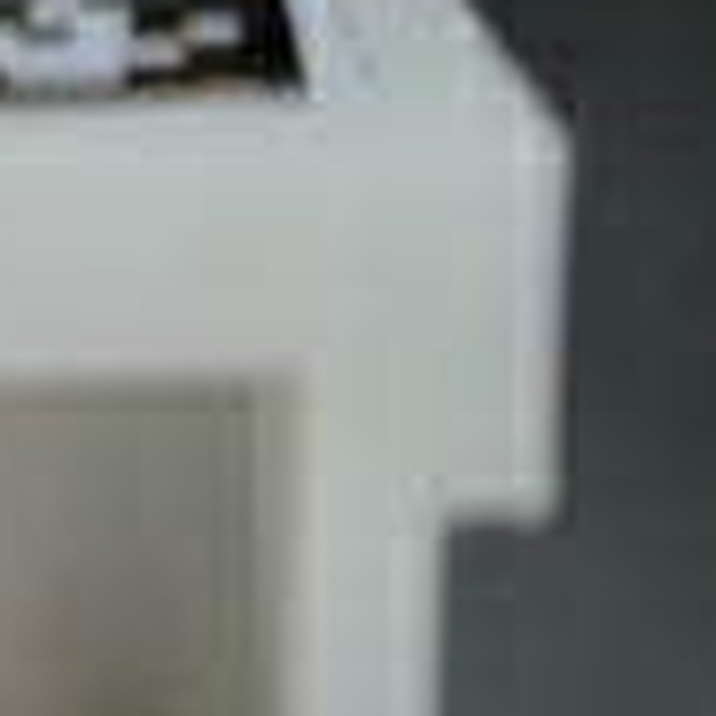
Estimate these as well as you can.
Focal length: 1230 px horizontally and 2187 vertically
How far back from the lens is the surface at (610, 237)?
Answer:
Roughly 0.139 meters from the viewpoint.
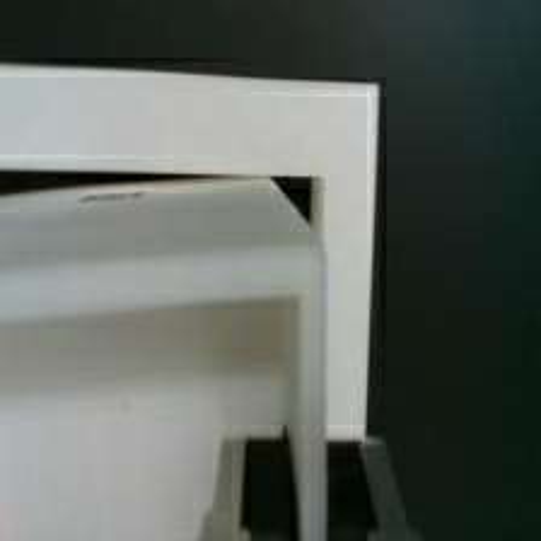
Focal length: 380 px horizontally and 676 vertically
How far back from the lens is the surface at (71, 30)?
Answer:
Roughly 0.160 meters from the viewpoint.
